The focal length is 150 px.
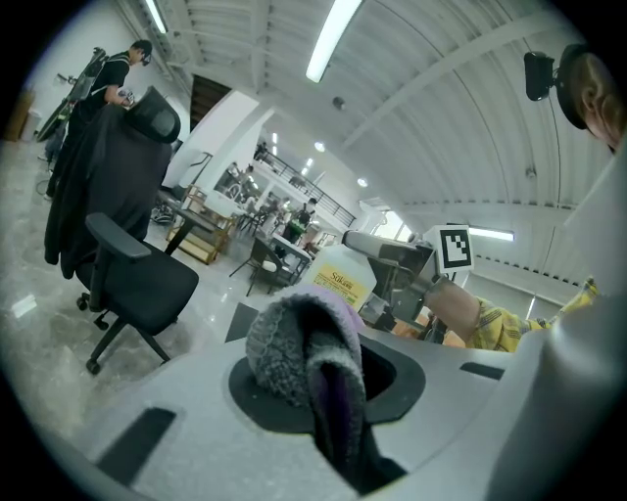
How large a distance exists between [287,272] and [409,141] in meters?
2.88

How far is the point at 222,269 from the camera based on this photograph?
187.3cm

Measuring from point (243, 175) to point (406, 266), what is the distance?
4856mm

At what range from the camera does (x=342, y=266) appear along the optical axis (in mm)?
203

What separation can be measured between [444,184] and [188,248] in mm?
3872

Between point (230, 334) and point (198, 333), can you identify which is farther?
point (198, 333)

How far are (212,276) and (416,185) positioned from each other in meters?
3.58

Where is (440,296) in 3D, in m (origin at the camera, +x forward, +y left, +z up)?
(0.180, -0.179, -0.068)

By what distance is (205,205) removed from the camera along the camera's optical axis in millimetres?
1514

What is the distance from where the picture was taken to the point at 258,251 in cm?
176.9

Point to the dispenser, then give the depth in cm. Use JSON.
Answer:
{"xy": [345, 277], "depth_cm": 20.4}

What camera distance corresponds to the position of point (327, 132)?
7.507ft

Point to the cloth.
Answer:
(309,357)

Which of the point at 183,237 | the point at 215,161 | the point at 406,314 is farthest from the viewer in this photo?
the point at 215,161

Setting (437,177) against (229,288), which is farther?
(437,177)

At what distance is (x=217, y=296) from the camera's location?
1351 millimetres

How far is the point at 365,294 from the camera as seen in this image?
0.690 ft

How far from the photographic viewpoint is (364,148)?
2318mm

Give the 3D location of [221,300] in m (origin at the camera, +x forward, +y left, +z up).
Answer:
(1.328, 1.003, -0.514)
